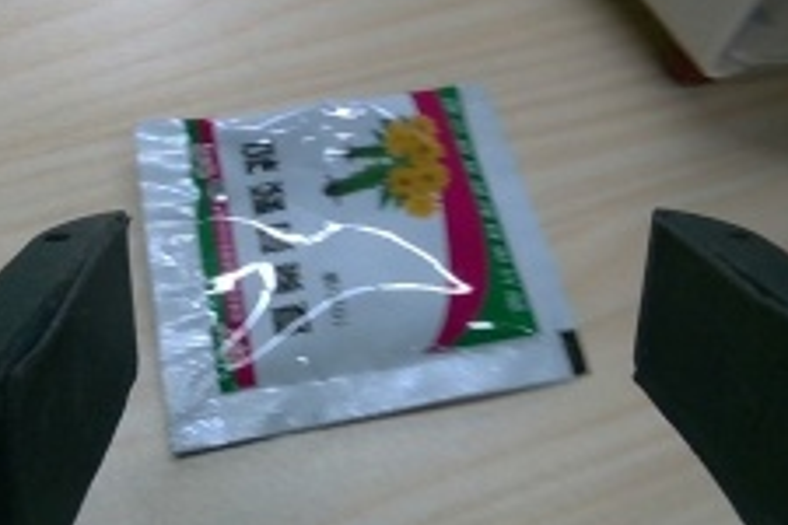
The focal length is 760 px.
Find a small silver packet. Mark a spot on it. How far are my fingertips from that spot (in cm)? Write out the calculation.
Where the fingertips would meet: pixel (394, 253), depth ≈ 11.4 cm
Small silver packet: pixel (348, 260), depth ≈ 15.5 cm
Ahead = object depth − fingertip depth = 15.5 − 11.4 = 4.1 cm
Right of the fingertips ≈ -0.6 cm
Down from the fingertips ≈ 0.4 cm
Straight-line distance = √(ahead² + right² + down²) = √(4.1² + (-0.6)² + 0.4²) = 4.2 cm
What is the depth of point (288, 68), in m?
0.190
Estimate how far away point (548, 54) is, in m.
0.201
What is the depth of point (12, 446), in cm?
6.6
